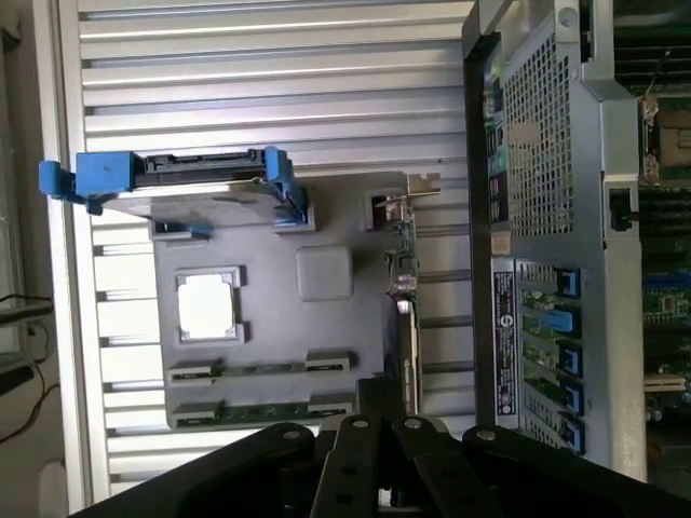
The ram seen at (266, 411) — depth in centimetres?
=> 35.2 centimetres.
depth from camera for the spot at pixel (193, 70)
Answer in centimetres.
=> 36.5 centimetres.
what is distance of the spot at pixel (530, 281) to the camera
Answer in centimetres.
=> 32.1 centimetres.
Does the spot at pixel (112, 168) or the spot at pixel (665, 447) sit farther from the camera?
=> The spot at pixel (665, 447).
Tell me how far into the scene the spot at pixel (124, 45) sits, measured from the camera. Answer in centimetres.
=> 36.5 centimetres.
Find the depth of the spot at pixel (579, 240). Answer in centimetres.
=> 21.5 centimetres.
Depth estimate for the spot at pixel (574, 326), please. Answer in centimetres.
=> 21.7 centimetres.
Could you tell me how far apart the ram seen at (266, 411) and the spot at pixel (193, 70) really are in centimetres?
=> 29.8 centimetres.
